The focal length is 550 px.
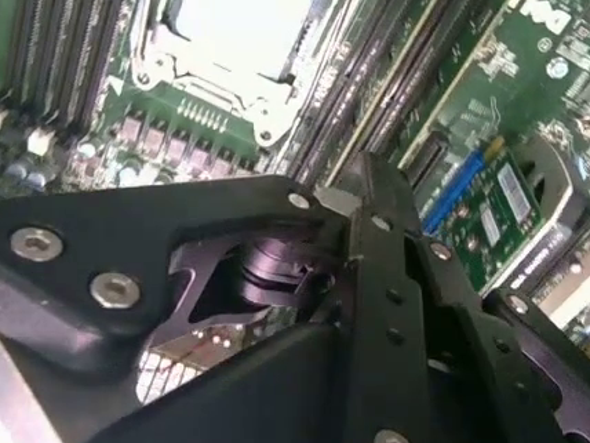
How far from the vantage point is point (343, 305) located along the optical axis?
0.313 feet

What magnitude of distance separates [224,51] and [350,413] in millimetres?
178

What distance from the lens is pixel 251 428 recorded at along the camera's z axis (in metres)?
0.069

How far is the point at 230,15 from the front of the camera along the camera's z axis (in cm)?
20.9

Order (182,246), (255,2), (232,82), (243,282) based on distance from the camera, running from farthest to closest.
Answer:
1. (232,82)
2. (255,2)
3. (243,282)
4. (182,246)

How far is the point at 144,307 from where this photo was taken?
0.076 m

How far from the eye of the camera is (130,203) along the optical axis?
9.4cm

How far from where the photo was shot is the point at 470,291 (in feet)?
0.387

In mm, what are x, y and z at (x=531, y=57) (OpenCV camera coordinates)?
(94, -66, 210)

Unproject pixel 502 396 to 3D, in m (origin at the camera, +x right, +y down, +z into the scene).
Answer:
(0.032, 0.027, 0.082)

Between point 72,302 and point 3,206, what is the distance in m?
0.020

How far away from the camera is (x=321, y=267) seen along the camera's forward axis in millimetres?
119

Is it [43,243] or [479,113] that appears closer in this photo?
[43,243]

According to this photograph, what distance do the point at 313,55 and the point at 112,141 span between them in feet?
0.332

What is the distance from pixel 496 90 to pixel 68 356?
0.651ft

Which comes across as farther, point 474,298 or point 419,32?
point 419,32

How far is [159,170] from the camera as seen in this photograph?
25.9 centimetres

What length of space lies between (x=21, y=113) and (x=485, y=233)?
7.78 inches

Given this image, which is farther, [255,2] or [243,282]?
[255,2]

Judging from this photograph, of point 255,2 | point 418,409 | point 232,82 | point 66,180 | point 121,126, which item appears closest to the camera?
point 418,409

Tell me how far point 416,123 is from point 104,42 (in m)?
0.131

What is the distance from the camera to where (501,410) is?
0.260ft

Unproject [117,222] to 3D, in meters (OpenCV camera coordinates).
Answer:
(-0.028, 0.000, 0.088)
